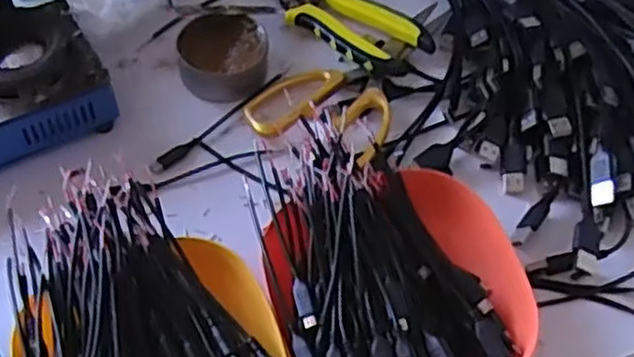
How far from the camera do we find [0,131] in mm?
462

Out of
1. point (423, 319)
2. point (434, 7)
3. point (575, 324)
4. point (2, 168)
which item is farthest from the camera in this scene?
point (434, 7)

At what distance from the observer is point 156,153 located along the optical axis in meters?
0.494

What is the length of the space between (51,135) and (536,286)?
31.8 centimetres

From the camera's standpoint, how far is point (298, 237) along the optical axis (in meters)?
0.425

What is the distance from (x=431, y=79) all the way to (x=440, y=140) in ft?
0.187

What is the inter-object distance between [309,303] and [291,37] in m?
0.231

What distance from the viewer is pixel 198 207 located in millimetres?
471

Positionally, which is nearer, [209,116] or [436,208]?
[436,208]

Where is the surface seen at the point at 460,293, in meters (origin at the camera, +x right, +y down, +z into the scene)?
(0.078, 0.063, 0.413)

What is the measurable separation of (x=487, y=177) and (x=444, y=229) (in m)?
0.064

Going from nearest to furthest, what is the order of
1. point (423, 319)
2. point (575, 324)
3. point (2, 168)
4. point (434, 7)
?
point (423, 319)
point (575, 324)
point (2, 168)
point (434, 7)

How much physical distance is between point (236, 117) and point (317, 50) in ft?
0.280

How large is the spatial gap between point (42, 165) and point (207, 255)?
0.151m

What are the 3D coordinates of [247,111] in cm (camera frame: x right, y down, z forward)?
(-4.7, -4.5, 50.5)

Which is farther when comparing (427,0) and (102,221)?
(427,0)

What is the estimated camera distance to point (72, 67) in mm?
484

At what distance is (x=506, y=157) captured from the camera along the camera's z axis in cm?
48.9

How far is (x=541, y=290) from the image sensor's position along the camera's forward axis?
448mm

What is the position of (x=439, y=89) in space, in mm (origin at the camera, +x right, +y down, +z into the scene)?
(84, -61, 524)

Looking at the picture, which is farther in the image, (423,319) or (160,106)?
(160,106)

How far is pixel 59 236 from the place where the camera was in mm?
409

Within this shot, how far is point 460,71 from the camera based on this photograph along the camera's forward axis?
0.529 meters
